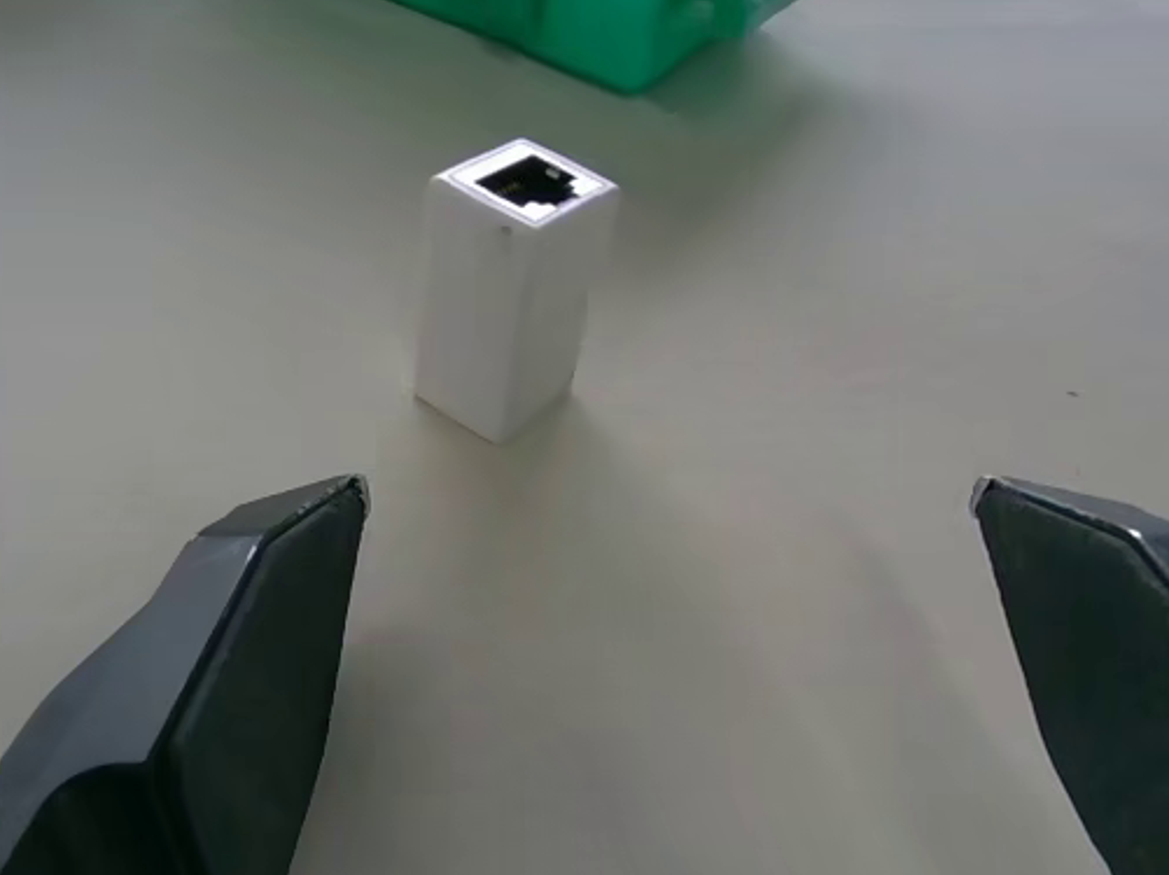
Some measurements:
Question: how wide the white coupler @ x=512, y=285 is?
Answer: In reality, the white coupler @ x=512, y=285 is 1.0 inches wide.

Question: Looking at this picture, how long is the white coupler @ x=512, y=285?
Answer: The estimate for the length of the white coupler @ x=512, y=285 is 1.6 inches.

